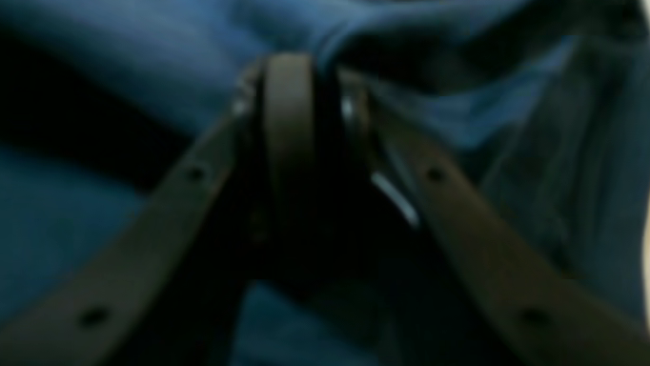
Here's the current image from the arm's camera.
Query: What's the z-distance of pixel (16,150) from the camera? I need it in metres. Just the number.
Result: 0.168
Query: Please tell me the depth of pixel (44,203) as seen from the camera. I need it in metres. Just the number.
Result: 0.165
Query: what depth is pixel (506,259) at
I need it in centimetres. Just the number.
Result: 6.6
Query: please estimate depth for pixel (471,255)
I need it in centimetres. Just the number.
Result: 6.7
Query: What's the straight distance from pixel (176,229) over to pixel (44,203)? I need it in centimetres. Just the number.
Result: 11.6
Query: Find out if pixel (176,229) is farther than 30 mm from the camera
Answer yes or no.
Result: yes
